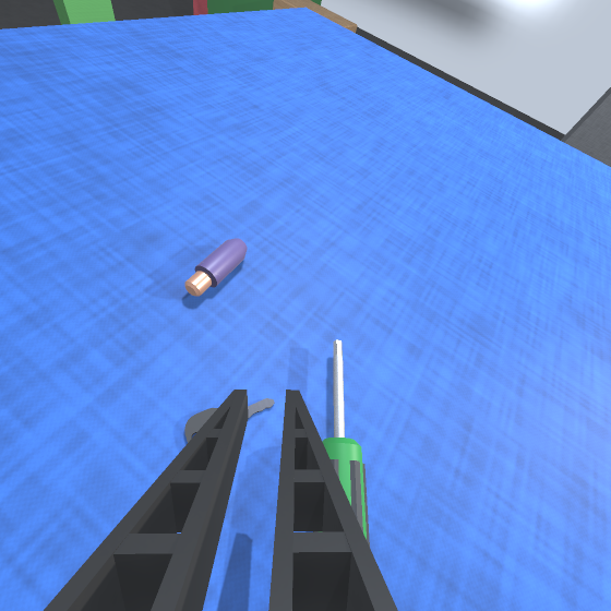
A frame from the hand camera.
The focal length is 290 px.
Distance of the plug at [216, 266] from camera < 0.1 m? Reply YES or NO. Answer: NO
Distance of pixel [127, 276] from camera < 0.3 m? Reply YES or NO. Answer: YES
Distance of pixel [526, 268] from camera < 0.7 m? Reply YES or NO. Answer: YES
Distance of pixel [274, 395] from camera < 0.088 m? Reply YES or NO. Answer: NO
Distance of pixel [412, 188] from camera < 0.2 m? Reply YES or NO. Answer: NO
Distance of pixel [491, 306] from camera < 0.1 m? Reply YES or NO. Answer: NO
